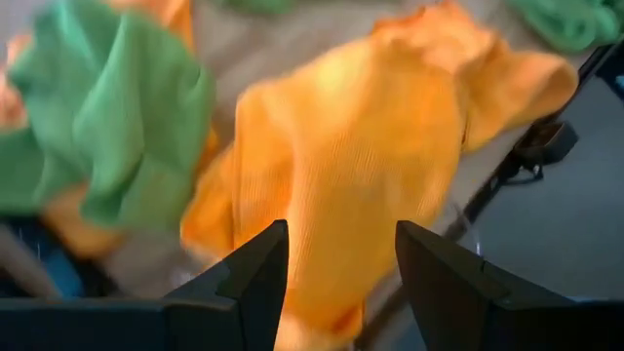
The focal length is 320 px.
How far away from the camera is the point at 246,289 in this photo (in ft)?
0.204

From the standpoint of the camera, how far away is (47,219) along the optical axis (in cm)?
27.5

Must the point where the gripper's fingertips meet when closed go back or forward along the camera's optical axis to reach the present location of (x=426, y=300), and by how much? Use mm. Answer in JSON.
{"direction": "back", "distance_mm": 26}

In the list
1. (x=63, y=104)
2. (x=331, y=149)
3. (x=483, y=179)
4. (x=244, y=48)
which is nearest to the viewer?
(x=331, y=149)

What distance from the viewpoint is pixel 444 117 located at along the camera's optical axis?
24.5 centimetres

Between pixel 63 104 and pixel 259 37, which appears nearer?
pixel 63 104

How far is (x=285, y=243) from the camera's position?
9.4 cm

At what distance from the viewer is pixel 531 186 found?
400 mm

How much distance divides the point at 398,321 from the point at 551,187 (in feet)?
0.875

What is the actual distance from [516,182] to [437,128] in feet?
0.744

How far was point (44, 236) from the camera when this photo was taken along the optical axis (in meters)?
0.272

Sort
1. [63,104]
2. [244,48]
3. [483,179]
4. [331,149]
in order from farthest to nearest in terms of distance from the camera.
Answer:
[483,179] → [244,48] → [63,104] → [331,149]

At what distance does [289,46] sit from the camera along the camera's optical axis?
13.80 inches

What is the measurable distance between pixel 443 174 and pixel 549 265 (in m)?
0.286

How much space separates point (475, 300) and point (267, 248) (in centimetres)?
4.9

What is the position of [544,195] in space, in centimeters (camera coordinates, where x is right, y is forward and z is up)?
(29.7, 40.6, -2.2)

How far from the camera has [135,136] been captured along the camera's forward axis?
0.259 m

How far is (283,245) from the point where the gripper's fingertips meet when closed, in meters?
0.026

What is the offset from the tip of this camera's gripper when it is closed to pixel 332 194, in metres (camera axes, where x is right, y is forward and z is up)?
(0.002, 0.095, 0.009)

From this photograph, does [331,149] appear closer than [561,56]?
Yes

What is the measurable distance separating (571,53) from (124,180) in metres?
0.555

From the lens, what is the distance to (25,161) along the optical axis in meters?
0.258

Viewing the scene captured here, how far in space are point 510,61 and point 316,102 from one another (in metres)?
0.282

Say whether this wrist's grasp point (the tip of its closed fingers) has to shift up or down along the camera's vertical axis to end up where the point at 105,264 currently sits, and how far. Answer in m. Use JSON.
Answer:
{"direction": "down", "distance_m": 0.065}

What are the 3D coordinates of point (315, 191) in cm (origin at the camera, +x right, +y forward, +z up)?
(0.0, 20.2, -0.8)

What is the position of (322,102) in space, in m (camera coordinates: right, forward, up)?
(0.005, 0.217, 0.052)

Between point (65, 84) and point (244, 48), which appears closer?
point (65, 84)
